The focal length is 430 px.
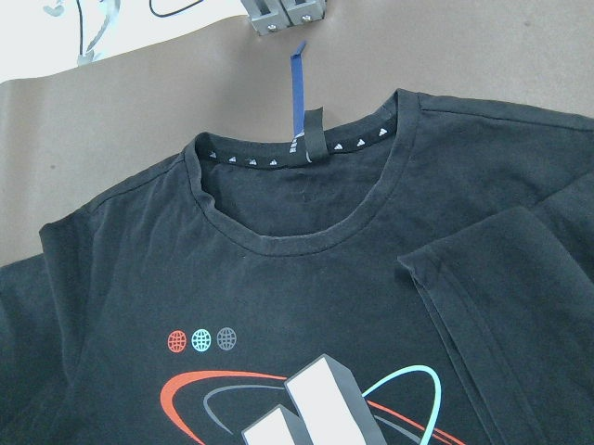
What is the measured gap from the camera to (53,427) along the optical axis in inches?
14.78

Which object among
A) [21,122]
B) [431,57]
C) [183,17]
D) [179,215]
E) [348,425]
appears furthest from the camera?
[183,17]

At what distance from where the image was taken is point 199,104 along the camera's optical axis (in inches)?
16.20

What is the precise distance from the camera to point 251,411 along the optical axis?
0.33 m

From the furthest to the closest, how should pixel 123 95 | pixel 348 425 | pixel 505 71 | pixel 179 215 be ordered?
pixel 123 95, pixel 179 215, pixel 505 71, pixel 348 425

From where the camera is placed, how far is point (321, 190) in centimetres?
34.8

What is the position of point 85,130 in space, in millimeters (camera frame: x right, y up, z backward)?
(-224, 96, -453)

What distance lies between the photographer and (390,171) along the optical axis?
33.1 centimetres

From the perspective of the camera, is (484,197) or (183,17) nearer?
(484,197)

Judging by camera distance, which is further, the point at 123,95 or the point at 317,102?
the point at 123,95

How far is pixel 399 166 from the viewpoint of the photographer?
1.080 feet

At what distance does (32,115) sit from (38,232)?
14.1 centimetres

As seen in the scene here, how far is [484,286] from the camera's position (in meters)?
0.28

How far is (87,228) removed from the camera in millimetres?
410

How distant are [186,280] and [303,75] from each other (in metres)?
0.21

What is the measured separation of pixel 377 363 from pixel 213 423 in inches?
5.40

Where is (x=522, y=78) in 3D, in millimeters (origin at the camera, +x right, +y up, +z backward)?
(167, 107, -319)

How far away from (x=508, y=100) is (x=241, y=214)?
0.23 meters

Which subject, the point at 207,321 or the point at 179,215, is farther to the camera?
the point at 179,215

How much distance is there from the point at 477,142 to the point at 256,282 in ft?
0.65

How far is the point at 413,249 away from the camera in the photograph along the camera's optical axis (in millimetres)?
314

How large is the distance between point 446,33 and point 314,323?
0.833 ft

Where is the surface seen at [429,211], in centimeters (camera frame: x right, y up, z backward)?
(9.7, 0.7, -31.6)
